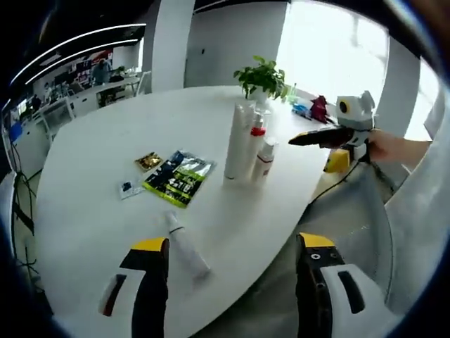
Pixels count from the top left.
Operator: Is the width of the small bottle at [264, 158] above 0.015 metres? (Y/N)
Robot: Y
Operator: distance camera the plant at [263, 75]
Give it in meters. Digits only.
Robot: 0.837
